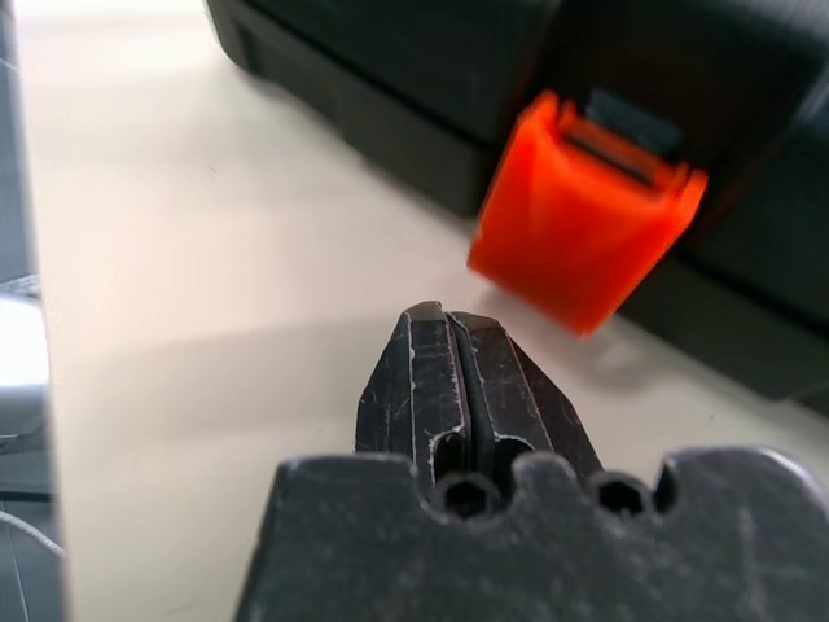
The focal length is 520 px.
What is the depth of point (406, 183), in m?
0.129
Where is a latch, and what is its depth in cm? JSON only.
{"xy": [583, 215], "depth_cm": 7.9}
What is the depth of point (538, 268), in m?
0.091
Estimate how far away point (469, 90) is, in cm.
9.0
